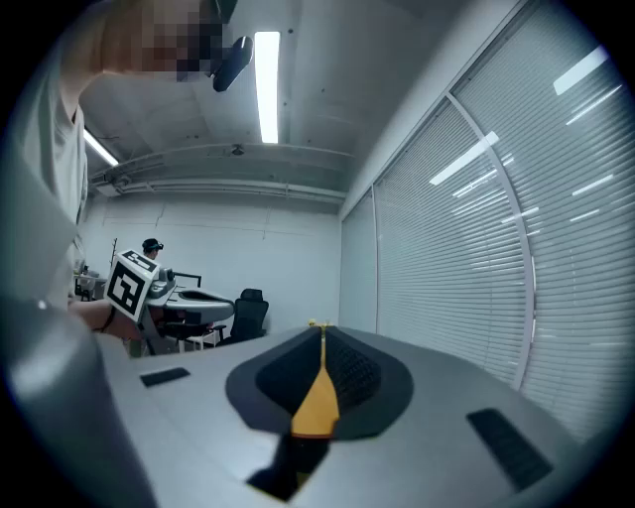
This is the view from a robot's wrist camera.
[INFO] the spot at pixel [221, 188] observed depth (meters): 2.23
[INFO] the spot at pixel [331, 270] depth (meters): 2.62
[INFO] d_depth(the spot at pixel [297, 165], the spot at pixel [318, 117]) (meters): 0.81
